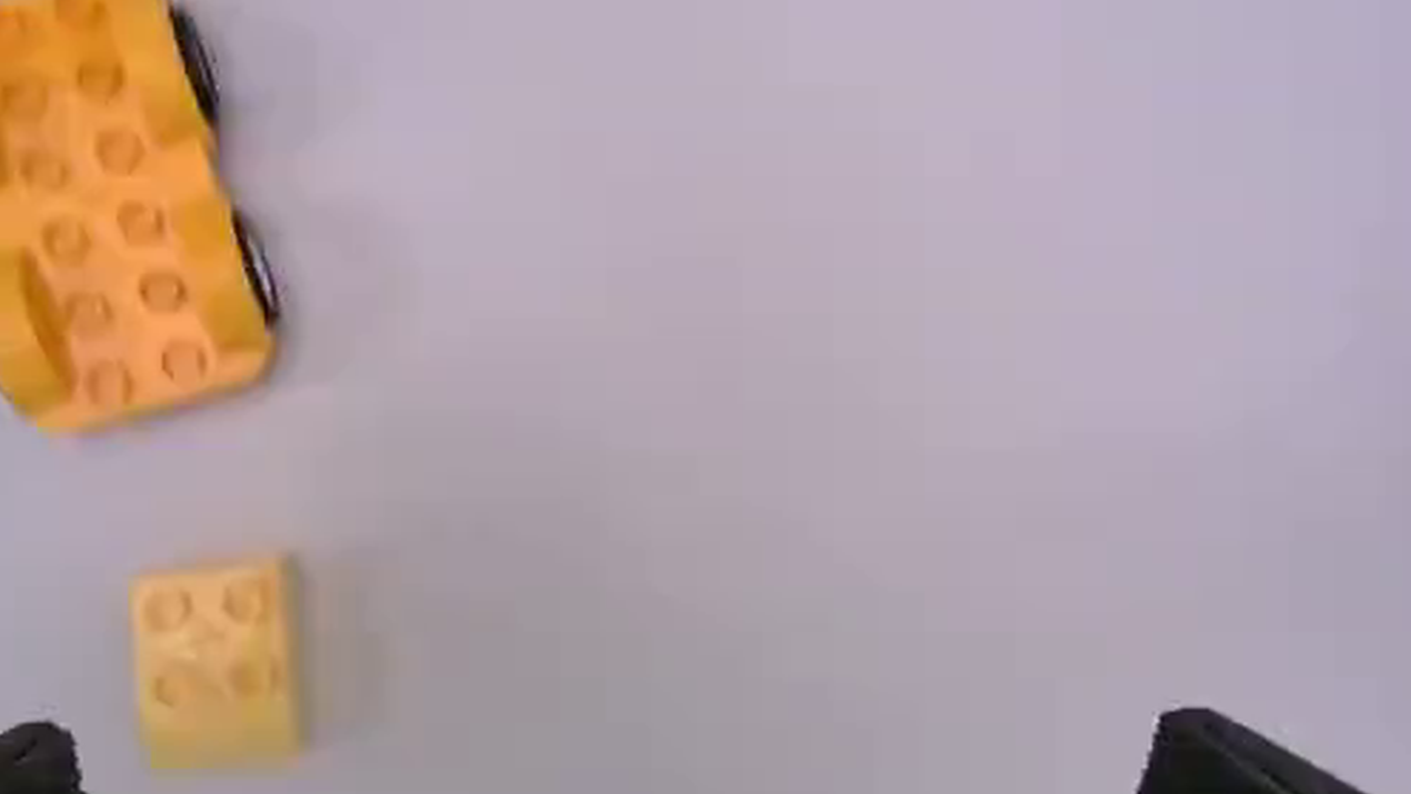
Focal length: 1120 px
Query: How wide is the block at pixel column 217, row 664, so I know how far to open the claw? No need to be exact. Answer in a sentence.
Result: I'd say 33 mm.
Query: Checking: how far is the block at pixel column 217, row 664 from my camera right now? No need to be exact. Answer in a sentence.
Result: The depth is 238 mm.
